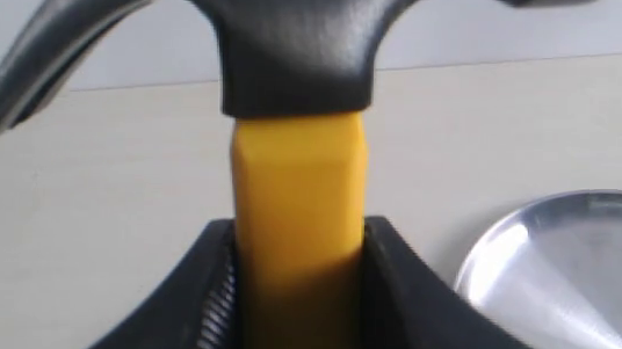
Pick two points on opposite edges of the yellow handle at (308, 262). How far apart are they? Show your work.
Physical span ≈ 2.0 cm
Opposite edges: (239, 262), (357, 262)
Span in pixels = 357 − 239 = 118 px
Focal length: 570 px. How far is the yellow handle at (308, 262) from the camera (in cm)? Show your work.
Distance from the camera = focal length × physical span ÷ span in pixels = 570 × 2.0 ÷ 118 = 9.7 cm
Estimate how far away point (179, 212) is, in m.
0.497
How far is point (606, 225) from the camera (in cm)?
44.0
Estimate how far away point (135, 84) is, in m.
0.614
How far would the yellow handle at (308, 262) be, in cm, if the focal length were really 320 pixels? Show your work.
Distance from the camera = focal length × physical span ÷ span in pixels = 320 × 2.0 ÷ 118 = 5.4 cm
